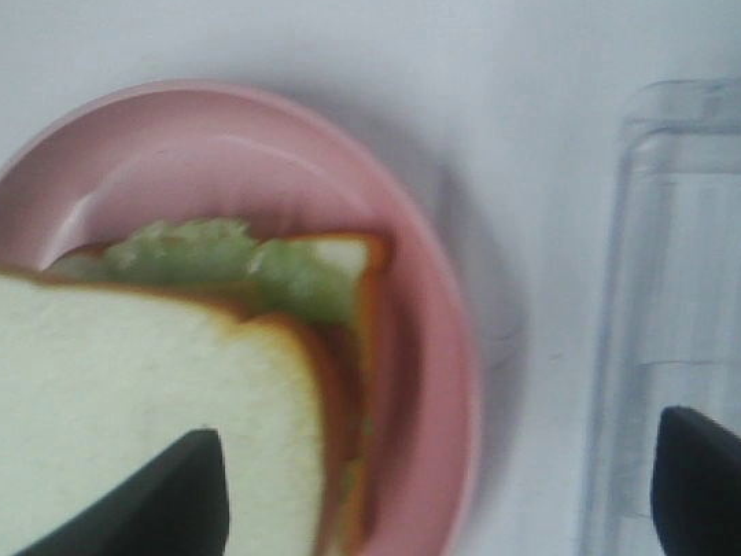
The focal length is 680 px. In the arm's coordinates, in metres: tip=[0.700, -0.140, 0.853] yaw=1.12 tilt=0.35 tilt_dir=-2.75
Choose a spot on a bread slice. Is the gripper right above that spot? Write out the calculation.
Bread slice: at (102, 372)
Going straight down, the gripper lands at: (509, 340)
Offset right in the image: about -0.113 m
Offset up in the image: about -0.005 m
Image right, in the arm's axes = (cos(yaw), sin(yaw)) = (cos(1.12), sin(1.12)) = (0.436, 0.900)
Image up, in the arm's axes = (-sin(yaw), cos(yaw)) = (-0.900, 0.436)
Move = offset right * image right + offset up * image up = -0.113 * (0.436, 0.900) + (-0.005) * (-0.900, 0.436) = (-0.045, -0.104) m
New position = tip + move = (0.700, -0.140) + (-0.045, -0.104) = (0.655, -0.244) m
Distance to move = sqrt((-0.045)^2 + (-0.104)^2) = 0.113 m
Lined up (within 0.02 m)? 0.113 >= 0.02, so no
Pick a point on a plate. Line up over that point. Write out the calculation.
Plate: at (172, 150)
Going straight down, the gripper lands at: (509, 340)
Offset right in the image: about -0.120 m
Offset up in the image: about 0.063 m
Image right, in the arm's axes = (cos(yaw), sin(yaw)) = (cos(1.12), sin(1.12)) = (0.436, 0.900)
Image up, in the arm's axes = (-sin(yaw), cos(yaw)) = (-0.900, 0.436)
Move = offset right * image right + offset up * image up = -0.120 * (0.436, 0.900) + 0.063 * (-0.900, 0.436) = (-0.109, -0.081) m
New position = tip + move = (0.700, -0.140) + (-0.109, -0.081) = (0.591, -0.221) m
Distance to move = sqrt((-0.109)^2 + (-0.081)^2) = 0.136 m
Already lined up (within 0.02 m)? 0.136 >= 0.02, so no
